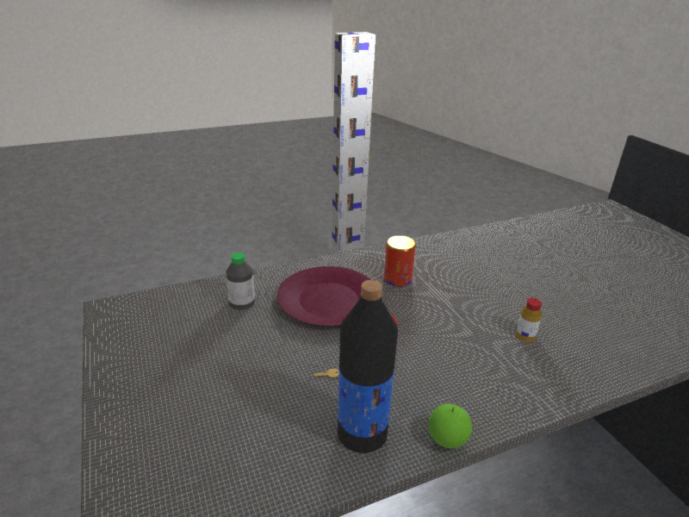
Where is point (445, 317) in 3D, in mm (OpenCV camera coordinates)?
(235, 137, 1180)

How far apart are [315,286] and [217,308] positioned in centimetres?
24.4

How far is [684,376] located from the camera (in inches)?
41.29

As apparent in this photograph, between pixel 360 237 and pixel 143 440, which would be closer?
pixel 143 440

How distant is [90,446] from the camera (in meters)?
0.85

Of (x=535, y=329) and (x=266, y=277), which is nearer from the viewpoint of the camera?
(x=535, y=329)

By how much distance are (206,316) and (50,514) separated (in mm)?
1067

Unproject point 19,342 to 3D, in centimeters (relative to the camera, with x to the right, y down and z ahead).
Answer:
(-150.9, 39.0, 235.4)

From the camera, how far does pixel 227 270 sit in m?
1.15

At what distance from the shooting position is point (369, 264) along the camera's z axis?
1.37m

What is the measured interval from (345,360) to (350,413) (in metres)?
0.10

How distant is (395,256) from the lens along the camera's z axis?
4.060ft

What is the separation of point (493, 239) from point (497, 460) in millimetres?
886

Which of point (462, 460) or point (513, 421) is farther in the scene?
point (513, 421)

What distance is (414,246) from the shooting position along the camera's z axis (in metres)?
1.25

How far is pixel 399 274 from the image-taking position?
1261 millimetres

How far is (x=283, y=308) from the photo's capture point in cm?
115.8
